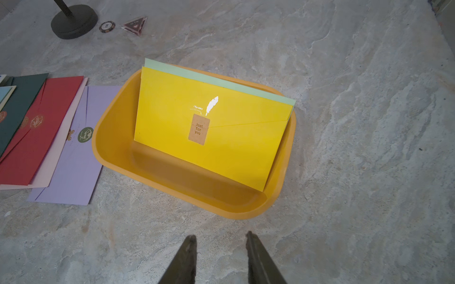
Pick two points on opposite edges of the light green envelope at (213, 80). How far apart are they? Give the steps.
Real size ≈ 20.1 cm
Endpoints: (144, 62), (294, 103)
Size in the image = √((294 - 144)² + (103 - 62)²) = 156 px
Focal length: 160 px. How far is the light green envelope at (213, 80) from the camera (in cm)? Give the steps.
Depth = focal length × real size / size in the image = 160 × 20.1 / 156 = 20.6 cm
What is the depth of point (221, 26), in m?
0.371
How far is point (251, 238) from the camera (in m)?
0.089
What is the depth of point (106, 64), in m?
0.354
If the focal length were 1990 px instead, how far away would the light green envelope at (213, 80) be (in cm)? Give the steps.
Depth = focal length × real size / size in the image = 1990 × 20.1 / 156 = 256.4 cm
